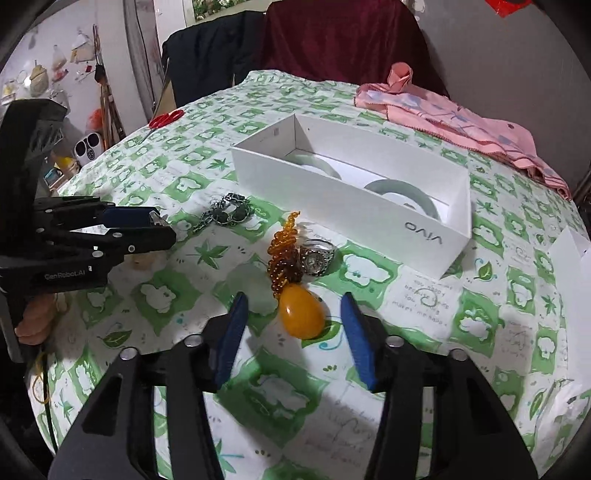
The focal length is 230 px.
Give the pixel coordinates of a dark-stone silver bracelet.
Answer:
(225, 214)

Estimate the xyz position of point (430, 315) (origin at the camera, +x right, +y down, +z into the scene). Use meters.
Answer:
(0.084, 0.045, 0.117)

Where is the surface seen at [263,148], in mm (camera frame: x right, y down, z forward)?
(-28, -89, 200)

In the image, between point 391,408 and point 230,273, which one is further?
point 230,273

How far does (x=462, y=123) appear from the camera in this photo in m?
0.291

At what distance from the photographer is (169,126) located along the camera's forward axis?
35.8 centimetres

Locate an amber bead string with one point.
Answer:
(284, 251)

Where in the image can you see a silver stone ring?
(317, 256)

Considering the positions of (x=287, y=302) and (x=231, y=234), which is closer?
(x=287, y=302)

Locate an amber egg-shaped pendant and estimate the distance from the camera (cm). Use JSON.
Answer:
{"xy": [301, 314], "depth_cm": 11.2}

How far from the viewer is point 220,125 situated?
0.318 metres

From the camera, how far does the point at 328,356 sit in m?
0.108

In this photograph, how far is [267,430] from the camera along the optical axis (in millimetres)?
82

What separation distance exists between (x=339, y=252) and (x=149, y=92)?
2763 millimetres

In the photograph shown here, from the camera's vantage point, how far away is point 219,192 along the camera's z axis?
202mm

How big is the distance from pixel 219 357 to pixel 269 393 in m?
0.046

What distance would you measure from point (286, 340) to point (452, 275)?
0.122 metres

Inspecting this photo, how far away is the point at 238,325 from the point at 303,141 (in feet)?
0.672

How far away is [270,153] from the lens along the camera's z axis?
0.212m

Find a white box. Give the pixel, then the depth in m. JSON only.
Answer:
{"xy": [343, 206], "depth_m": 0.144}

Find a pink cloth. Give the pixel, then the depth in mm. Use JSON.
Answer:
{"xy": [458, 122], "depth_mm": 296}

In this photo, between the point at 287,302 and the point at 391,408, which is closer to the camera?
the point at 391,408

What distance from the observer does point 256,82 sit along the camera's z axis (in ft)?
1.797
